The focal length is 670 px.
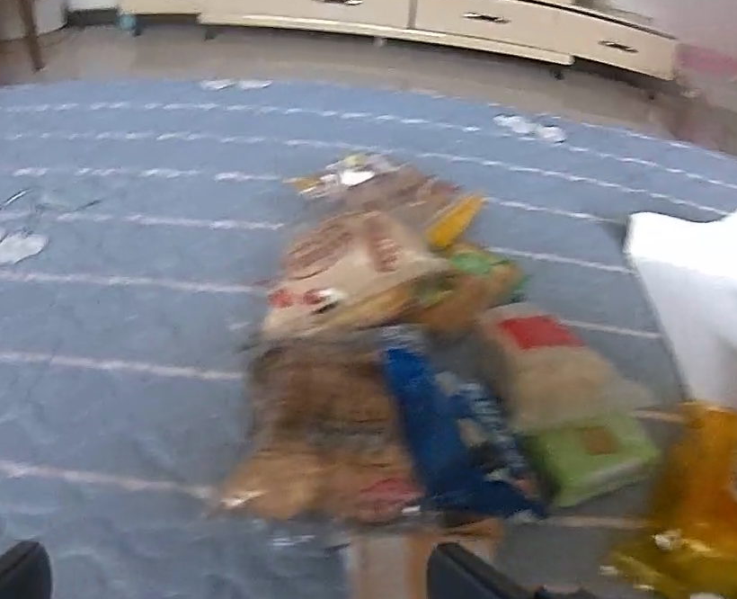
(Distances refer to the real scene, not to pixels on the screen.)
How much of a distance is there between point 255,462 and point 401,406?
2.23 inches

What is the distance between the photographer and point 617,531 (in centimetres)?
24.6

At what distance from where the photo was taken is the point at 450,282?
0.315 metres

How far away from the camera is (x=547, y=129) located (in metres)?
0.589

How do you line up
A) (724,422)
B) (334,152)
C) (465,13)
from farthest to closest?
(465,13) → (334,152) → (724,422)

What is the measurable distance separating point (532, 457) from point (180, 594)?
14.3cm

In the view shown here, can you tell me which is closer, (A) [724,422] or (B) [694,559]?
(B) [694,559]

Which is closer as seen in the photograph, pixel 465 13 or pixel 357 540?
pixel 357 540

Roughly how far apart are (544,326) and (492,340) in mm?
24

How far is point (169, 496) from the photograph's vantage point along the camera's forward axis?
23.0 centimetres

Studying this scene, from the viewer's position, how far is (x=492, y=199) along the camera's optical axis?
0.462m

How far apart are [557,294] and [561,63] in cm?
247.1

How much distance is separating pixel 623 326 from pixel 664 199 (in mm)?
211

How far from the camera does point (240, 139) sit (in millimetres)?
490

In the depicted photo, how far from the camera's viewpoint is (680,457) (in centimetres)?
26.4

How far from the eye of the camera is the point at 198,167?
17.58 inches

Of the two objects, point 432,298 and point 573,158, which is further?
point 573,158

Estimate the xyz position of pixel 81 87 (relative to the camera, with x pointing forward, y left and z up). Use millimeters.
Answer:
(568, 257, 206)

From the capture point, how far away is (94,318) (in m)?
0.306

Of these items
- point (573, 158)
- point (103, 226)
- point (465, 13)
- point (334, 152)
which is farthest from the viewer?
point (465, 13)

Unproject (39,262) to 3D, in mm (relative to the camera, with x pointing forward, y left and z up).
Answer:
(340, 178, 25)

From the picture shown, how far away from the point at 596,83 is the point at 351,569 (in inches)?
109.76

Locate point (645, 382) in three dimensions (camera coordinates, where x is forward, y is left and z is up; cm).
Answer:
(32.6, -14.4, -3.8)
